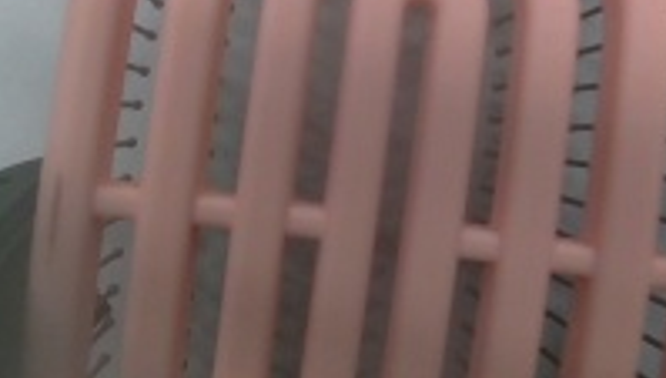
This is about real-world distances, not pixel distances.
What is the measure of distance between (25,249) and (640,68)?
6.2 cm

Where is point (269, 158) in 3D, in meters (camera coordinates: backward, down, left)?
(-0.066, -0.003, 0.006)

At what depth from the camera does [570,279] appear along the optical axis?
0.247 feet

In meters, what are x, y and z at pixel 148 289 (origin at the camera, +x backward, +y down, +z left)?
(-0.067, 0.009, 0.017)

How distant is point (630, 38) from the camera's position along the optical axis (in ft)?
0.21

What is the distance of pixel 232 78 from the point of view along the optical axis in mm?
93

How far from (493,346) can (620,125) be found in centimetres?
2.4

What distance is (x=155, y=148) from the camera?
66 millimetres

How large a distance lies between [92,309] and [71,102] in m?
0.02

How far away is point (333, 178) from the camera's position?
0.218 feet

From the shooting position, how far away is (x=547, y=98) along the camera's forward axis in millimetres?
66

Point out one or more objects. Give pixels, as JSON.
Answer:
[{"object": "pink hairbrush", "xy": [403, 155]}]

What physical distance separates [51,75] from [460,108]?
0.222 feet

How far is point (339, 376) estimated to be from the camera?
69 mm

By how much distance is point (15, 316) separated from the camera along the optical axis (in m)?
0.07

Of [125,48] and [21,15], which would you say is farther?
[21,15]

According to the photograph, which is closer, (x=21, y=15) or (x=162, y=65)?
(x=162, y=65)
